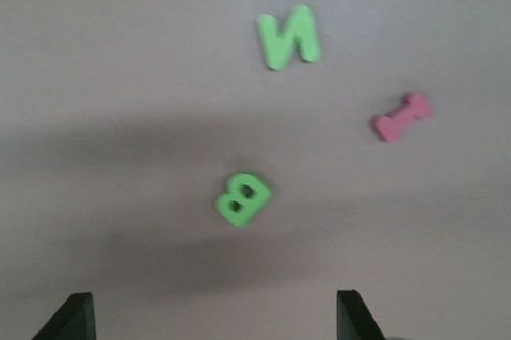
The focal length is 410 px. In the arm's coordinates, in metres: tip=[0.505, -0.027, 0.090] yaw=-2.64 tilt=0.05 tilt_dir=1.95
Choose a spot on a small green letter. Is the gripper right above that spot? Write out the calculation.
Small green letter: pixel (246, 196)
Going straight down, the gripper lands at: (224, 221)
Offset right in the image: about 0.014 m
Offset up in the image: about 0.014 m
Image right, in the arm's axes = (cos(yaw), sin(yaw)) = (cos(-2.64), sin(-2.64)) = (-0.877, -0.481)
Image up, in the arm's axes = (-sin(yaw), cos(yaw)) = (0.481, -0.877)
Move = offset right * image right + offset up * image up = 0.014 * (-0.877, -0.481) + 0.014 * (0.481, -0.877) = (-0.006, -0.019) m
New position = tip + move = (0.505, -0.027) + (-0.006, -0.019) = (0.499, -0.046) m
Length of the move = sqrt((-0.006)^2 + (-0.019)^2) = 0.01992 m
Lined up (within 0.02 m)? 0.01992 < 0.02, so yes
